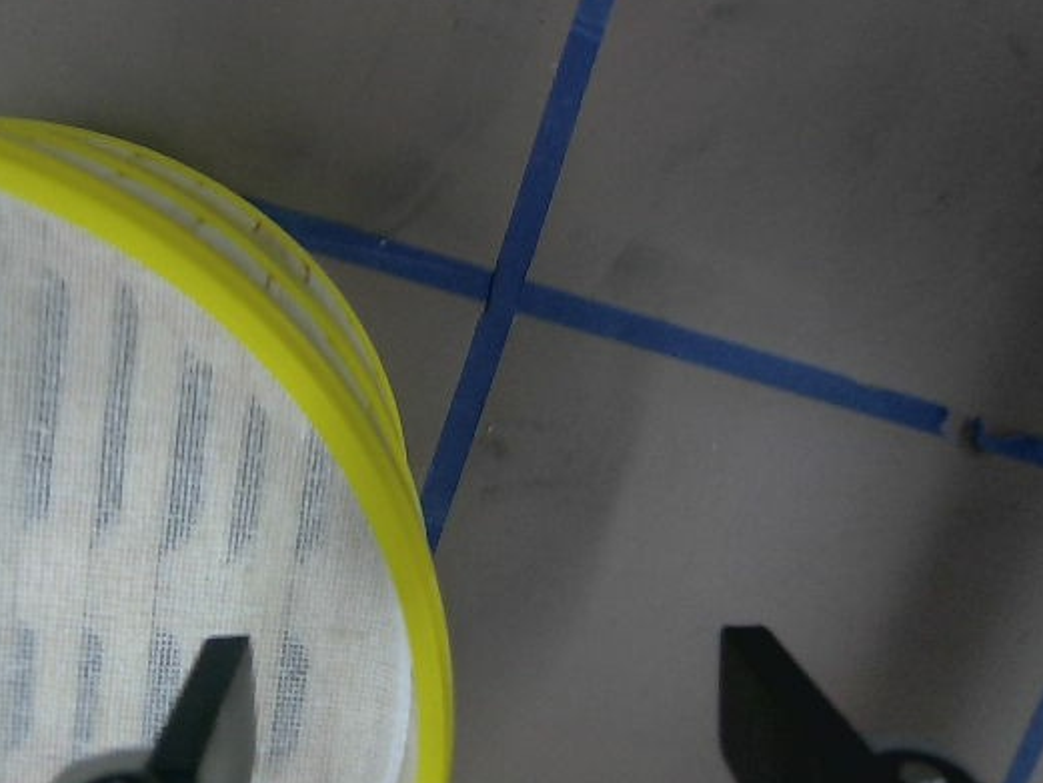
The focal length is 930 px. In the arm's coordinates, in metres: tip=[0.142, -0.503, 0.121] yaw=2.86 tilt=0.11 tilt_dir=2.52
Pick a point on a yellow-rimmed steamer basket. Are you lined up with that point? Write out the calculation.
Yellow-rimmed steamer basket: pixel (85, 429)
Going straight down, the gripper lands at: (409, 463)
Error right in the image ≈ -0.073 m
Error up in the image ≈ 0.036 m
Image right, in the arm's axes = (cos(yaw), sin(yaw)) = (cos(2.86), sin(2.86)) = (-0.961, 0.278)
Image up, in the arm's axes = (-sin(yaw), cos(yaw)) = (-0.278, -0.961)
Move = error right × image right + error up × image up = -0.073 × (-0.961, 0.278) + 0.036 × (-0.278, -0.961) = (0.060, -0.055) m
Target = tip + move = (0.142, -0.503) + (0.060, -0.055) = (0.202, -0.558) m
Length of the move = √(0.060² + (-0.055)²) = 0.081 m
Lined up (within 0.02 m)? 0.081 ≥ 0.02, so no
